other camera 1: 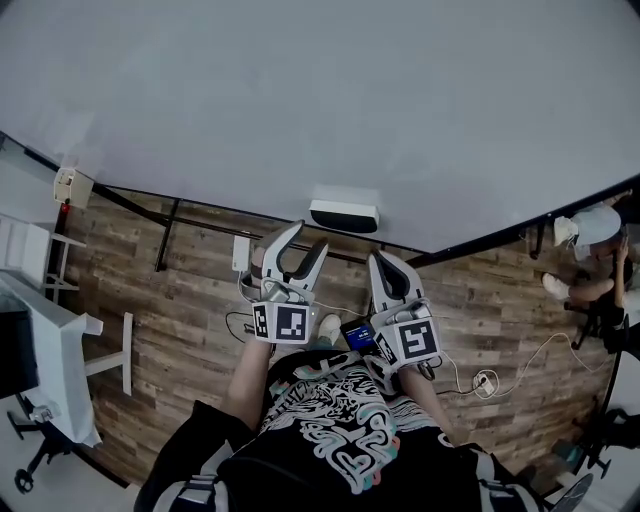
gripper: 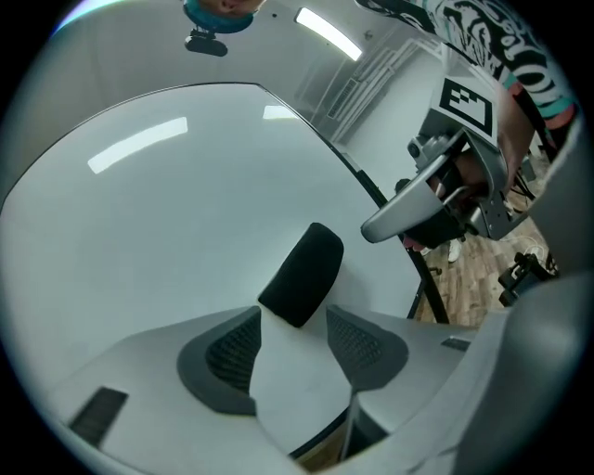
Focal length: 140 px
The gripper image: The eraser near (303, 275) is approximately 5.2 centimeters in width.
